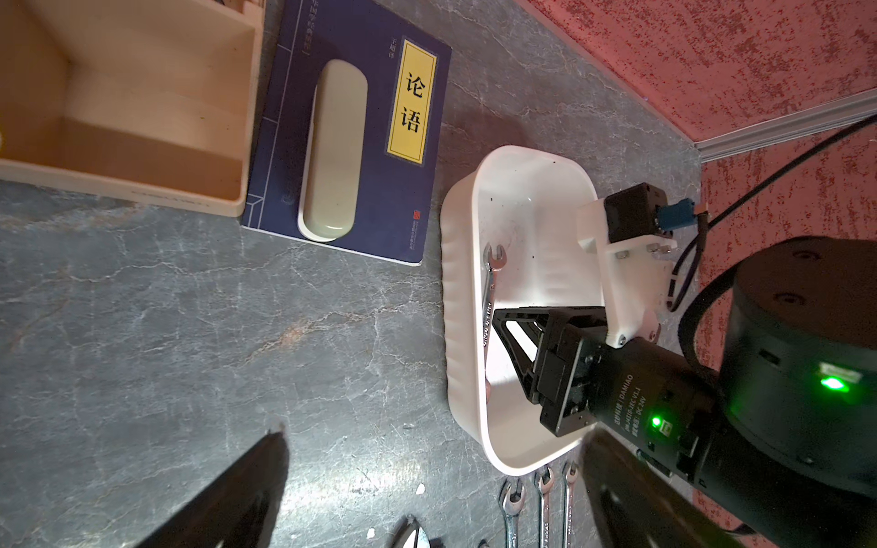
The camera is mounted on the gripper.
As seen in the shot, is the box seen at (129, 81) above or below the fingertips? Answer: Above.
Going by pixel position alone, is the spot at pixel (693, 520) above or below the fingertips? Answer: Below.
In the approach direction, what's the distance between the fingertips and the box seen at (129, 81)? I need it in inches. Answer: Around 5.2 in.
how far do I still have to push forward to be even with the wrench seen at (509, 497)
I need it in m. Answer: Around 0.124 m.
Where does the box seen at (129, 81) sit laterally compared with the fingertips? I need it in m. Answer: 0.167 m to the left.
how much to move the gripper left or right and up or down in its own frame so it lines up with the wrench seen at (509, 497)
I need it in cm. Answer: 7.8 cm to the right / 25.3 cm down.
